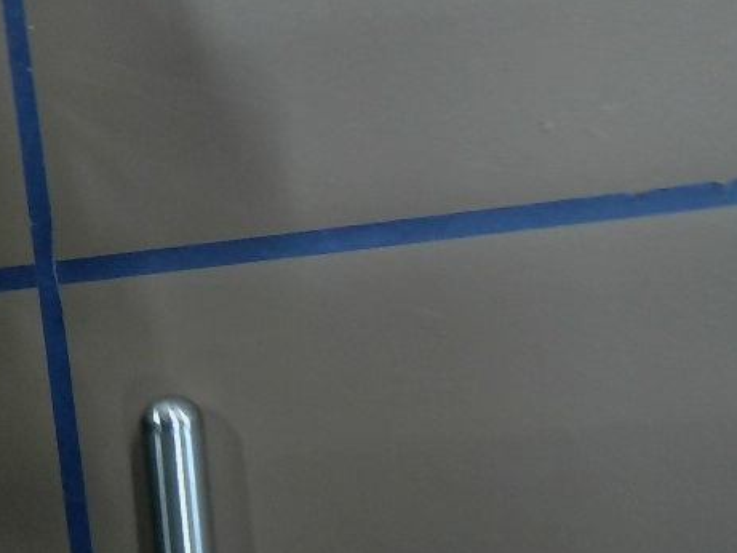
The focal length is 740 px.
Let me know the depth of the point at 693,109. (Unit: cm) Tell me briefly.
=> Approximately 27.2 centimeters.
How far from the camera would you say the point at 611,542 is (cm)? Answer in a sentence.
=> That's 27.7 centimeters.
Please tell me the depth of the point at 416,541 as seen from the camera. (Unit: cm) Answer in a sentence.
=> It's roughly 28.7 centimeters from the lens.
